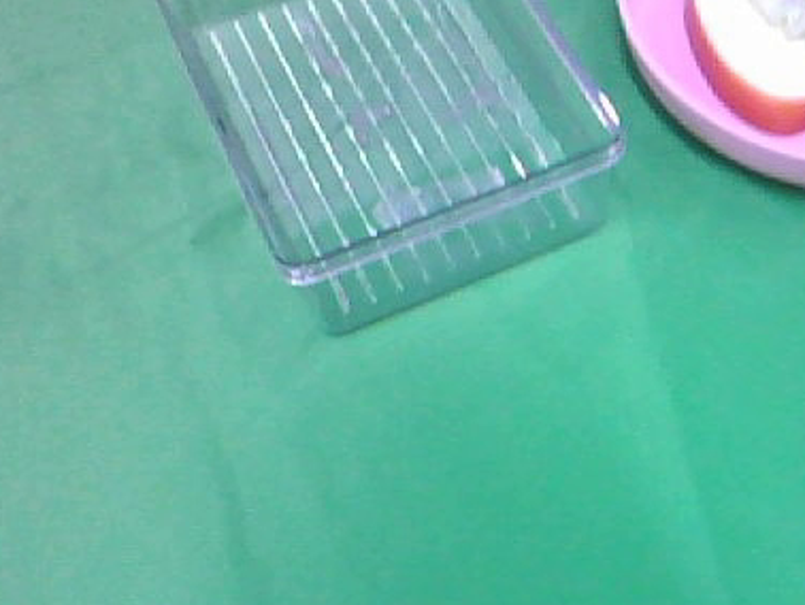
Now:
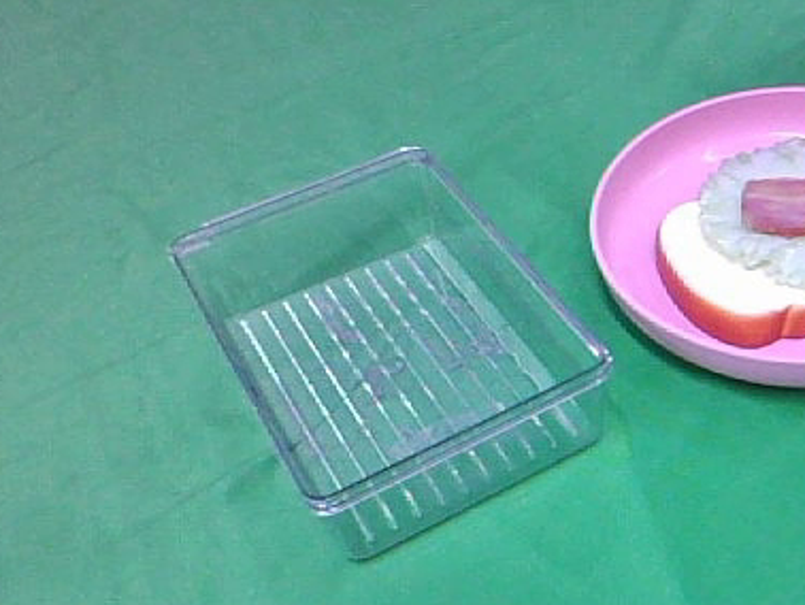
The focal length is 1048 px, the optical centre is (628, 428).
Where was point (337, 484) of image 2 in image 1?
[314, 249]
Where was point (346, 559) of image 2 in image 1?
[320, 330]
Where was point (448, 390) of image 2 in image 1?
[439, 147]
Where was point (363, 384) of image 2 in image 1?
[345, 127]
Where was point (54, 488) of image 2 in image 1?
[2, 211]
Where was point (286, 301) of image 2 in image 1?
[262, 13]
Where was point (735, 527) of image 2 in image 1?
[737, 340]
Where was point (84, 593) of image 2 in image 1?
[38, 334]
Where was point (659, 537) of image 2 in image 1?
[655, 343]
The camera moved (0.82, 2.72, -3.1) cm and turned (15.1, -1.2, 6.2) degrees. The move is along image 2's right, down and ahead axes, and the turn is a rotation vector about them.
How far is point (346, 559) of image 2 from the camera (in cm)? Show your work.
Match in image 1: (320, 330)
Lens distortion: small
Without the rotation = (320, 330) rotated by (-15.1, 1.2, -6.2) degrees = (346, 641)
Disparity in y = 641 - 559 = 82 px
Pixels from centre = 641 - 428 = 213 px
Depth = (focal length * move down - pixels from centre * move ahead) / disparity = (1048 * 2.72 - 213 * (-3.1)) / 82 = (2850.56 - (-660.3)) / 82 = 3510.86 / 82 = 42.8 cm
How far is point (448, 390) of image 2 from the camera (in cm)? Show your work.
Match in image 1: (439, 147)
Lens distortion: small
Without the rotation = (439, 147) rotated by (-15.1, 1.2, -6.2) degrees = (454, 450)
Disparity in y = 450 - 390 = 60 px
Pixels from centre = 450 - 428 = 22 px
Depth = (focal length * move down - pixels from centre * move ahead) / disparity = (1048 * 2.72 - 22 * (-3.1)) / 60 = (2850.56 - (-68.2)) / 60 = 2918.76 / 60 = 48.6 cm
